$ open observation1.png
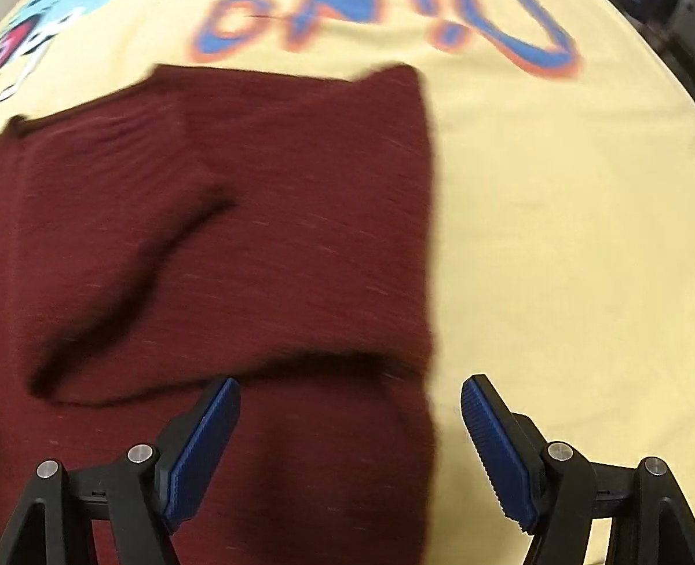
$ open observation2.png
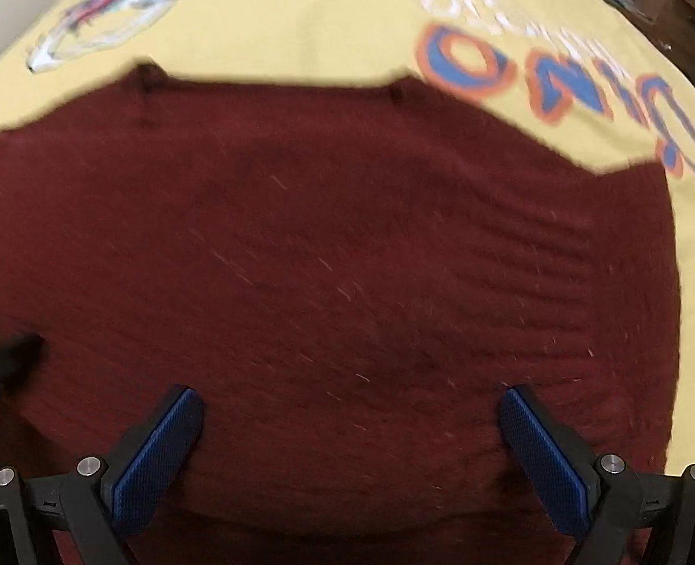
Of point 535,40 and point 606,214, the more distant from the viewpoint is point 535,40.
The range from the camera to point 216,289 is 13.5 cm.
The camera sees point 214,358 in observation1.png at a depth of 16.0 cm.
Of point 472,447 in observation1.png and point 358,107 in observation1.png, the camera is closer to point 472,447 in observation1.png.
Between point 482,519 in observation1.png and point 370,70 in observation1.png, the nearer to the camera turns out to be point 482,519 in observation1.png.
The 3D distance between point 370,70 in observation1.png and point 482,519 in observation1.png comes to 28.0 cm.
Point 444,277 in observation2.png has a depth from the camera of 13.7 cm.
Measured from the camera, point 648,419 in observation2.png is 10.9 cm away.
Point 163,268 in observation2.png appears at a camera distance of 13.9 cm.
